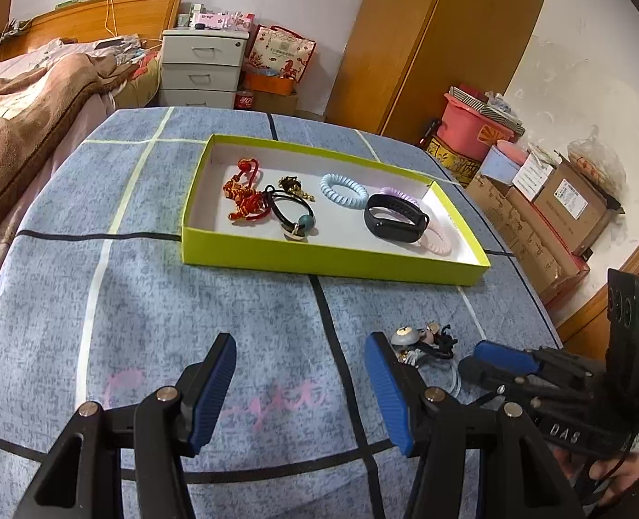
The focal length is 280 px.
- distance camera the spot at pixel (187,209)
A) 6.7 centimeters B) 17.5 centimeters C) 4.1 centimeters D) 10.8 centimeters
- B
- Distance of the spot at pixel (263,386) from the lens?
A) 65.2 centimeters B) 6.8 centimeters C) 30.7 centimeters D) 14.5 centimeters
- D
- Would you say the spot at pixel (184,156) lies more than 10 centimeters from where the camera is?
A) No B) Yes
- B
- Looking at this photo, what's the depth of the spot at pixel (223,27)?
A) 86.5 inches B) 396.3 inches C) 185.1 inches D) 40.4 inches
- D
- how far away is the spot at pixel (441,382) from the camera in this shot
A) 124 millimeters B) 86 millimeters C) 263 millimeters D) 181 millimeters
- D
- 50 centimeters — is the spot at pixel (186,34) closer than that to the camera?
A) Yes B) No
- B
